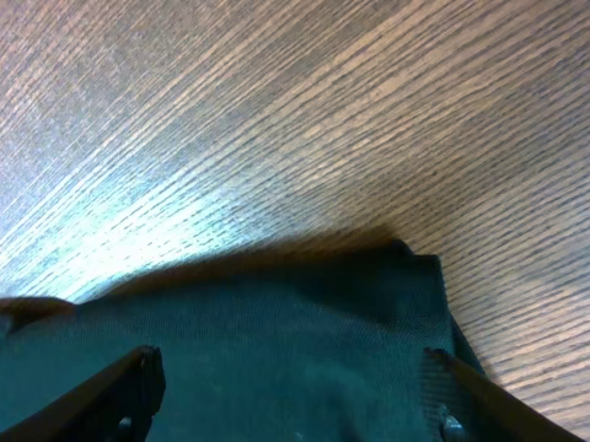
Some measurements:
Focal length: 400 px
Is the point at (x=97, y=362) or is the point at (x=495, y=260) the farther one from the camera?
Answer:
point at (x=97, y=362)
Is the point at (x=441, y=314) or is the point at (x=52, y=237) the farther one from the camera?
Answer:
point at (x=52, y=237)
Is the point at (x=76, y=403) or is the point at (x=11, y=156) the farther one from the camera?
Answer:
point at (x=11, y=156)
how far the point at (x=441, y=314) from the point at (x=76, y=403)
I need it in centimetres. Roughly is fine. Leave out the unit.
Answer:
11
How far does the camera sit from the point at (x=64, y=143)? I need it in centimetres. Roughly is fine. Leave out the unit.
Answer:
16
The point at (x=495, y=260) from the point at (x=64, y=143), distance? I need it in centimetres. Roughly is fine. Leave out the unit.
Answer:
17
